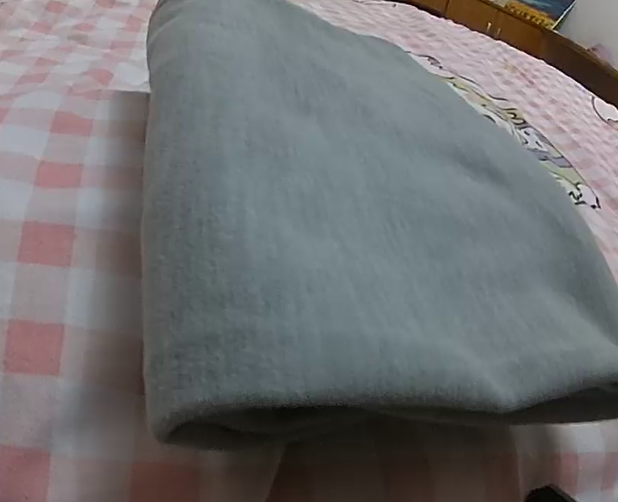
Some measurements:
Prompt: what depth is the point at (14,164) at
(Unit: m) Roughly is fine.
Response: It's about 0.14 metres away.

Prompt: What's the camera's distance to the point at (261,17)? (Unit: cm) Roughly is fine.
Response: 17 centimetres or so.

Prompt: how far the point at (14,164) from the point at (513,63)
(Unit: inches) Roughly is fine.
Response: Just about 36 inches.

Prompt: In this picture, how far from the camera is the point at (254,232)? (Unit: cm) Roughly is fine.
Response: Around 9 centimetres.

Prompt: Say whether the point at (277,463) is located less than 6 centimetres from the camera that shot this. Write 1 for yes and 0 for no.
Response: 0

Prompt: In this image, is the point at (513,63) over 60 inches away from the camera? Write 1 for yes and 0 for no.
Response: 0

